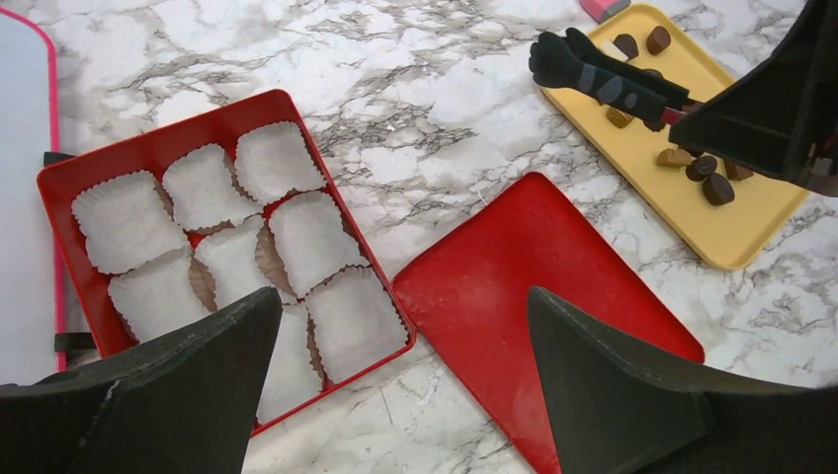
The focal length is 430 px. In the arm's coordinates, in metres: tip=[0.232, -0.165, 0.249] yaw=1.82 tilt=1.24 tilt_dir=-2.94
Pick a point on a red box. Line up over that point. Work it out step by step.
Red box: at (149, 152)
Spot straight below the gripper: (372, 359)
Error right in the picture ≈ -0.193 m
Error up in the picture ≈ 0.162 m
Picture right, in the arm's axes = (cos(yaw), sin(yaw)) = (cos(1.82), sin(1.82)) = (-0.247, 0.969)
Picture up, in the arm's axes = (-sin(yaw), cos(yaw)) = (-0.969, -0.247)
Move = error right * picture right + error up * picture up = -0.193 * (-0.247, 0.969) + 0.162 * (-0.969, -0.247) = (-0.109, -0.227) m
New position = tip + move = (0.232, -0.165) + (-0.109, -0.227) = (0.123, -0.392) m
Distance to move = sqrt((-0.109)^2 + (-0.227)^2) = 0.252 m
Lined up before moving (within 0.02 m)? 0.252 >= 0.02, so no
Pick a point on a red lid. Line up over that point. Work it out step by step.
Red lid: at (528, 244)
Spot straight below the gripper: (372, 359)
Error right in the picture ≈ 0.148 m
Error up in the picture ≈ 0.112 m
Picture right, in the arm's axes = (cos(yaw), sin(yaw)) = (cos(1.82), sin(1.82)) = (-0.247, 0.969)
Picture up, in the arm's axes = (-sin(yaw), cos(yaw)) = (-0.969, -0.247)
Move = error right * picture right + error up * picture up = 0.148 * (-0.247, 0.969) + 0.112 * (-0.969, -0.247) = (-0.145, 0.116) m
New position = tip + move = (0.232, -0.165) + (-0.145, 0.116) = (0.087, -0.049) m
Distance to move = sqrt((-0.145)^2 + 0.116^2) = 0.186 m
Lined up before moving (within 0.02 m)? 0.186 >= 0.02, so no
